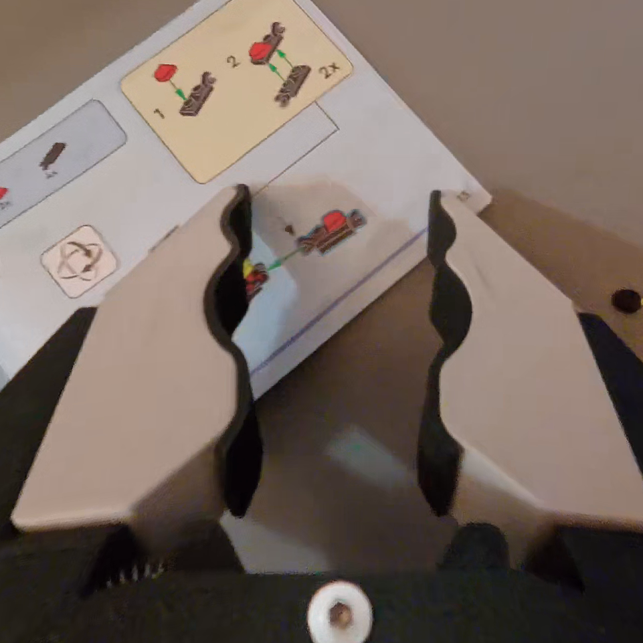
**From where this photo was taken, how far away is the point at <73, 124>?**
6.1 in

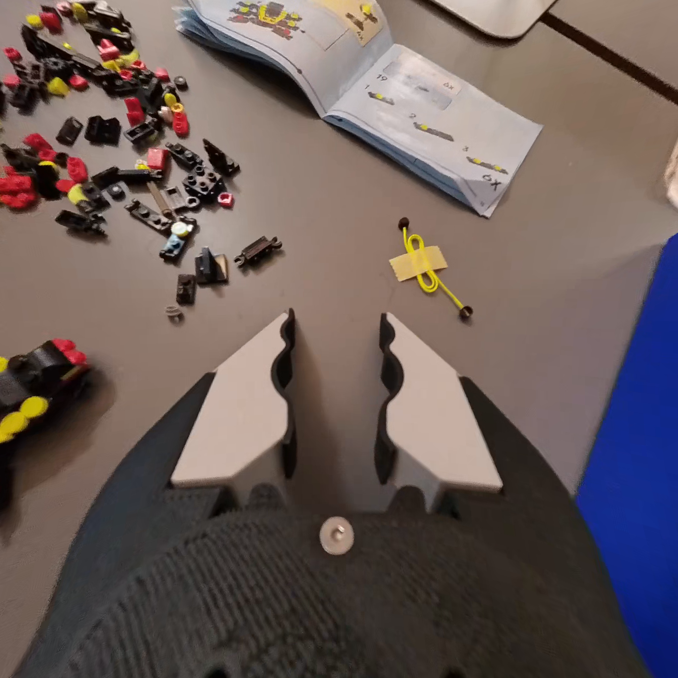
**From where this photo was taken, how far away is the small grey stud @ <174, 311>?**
5.8 in

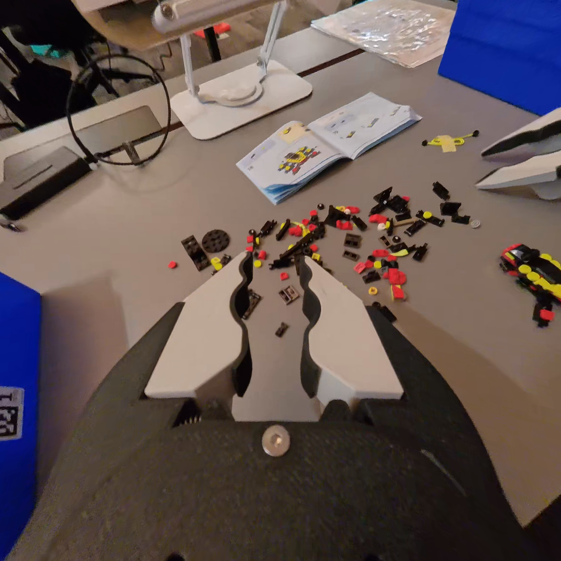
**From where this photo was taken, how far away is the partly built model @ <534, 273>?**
8.1 in

